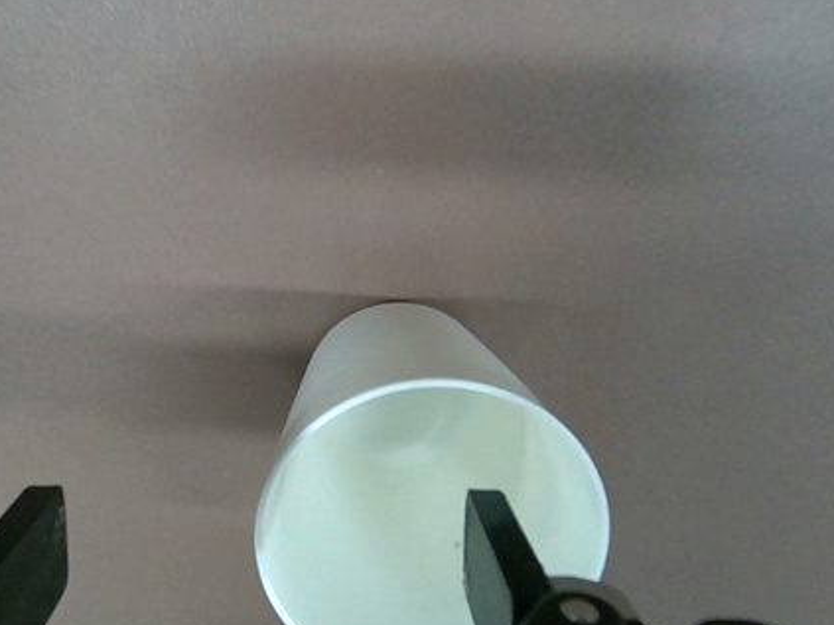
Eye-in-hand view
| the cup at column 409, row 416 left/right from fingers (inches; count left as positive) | -1.6 |
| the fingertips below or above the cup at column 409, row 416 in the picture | below |
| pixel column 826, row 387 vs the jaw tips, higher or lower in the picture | higher |
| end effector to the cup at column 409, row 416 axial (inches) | 3.2 |
